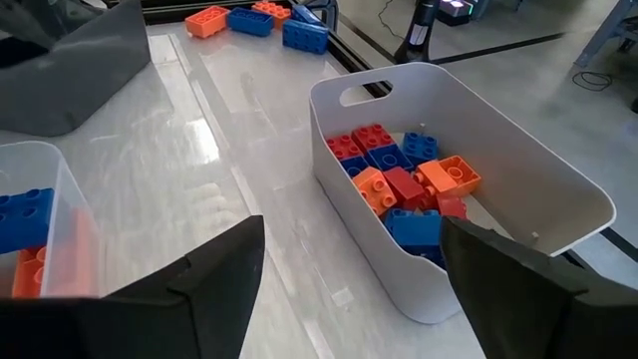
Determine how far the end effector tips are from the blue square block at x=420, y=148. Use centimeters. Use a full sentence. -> The blue square block at x=420, y=148 lies roughly 22.3 cm from the fingertips.
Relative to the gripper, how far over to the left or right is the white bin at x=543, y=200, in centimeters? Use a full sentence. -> Relative to the jaws, the side-to-side position of the white bin at x=543, y=200 is 15.8 cm right.
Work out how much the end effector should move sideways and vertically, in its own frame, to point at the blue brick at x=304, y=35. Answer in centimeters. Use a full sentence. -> It's 3.1 cm left and 8.5 cm up in the gripper's frame.
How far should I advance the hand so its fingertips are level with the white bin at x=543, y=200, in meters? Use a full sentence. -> The approach depth from the fingertips to the white bin at x=543, y=200 is about 0.123 m.
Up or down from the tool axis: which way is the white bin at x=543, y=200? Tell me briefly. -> It's down in the gripper's frame.
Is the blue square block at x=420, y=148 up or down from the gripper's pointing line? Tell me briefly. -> You'd move down.
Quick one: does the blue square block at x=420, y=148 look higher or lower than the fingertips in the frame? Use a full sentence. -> The blue square block at x=420, y=148 is higher in the frame.
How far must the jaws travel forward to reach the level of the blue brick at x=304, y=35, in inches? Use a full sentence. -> For the fingertips to be even with the blue brick at x=304, y=35, the arm must advance 15.7 in.
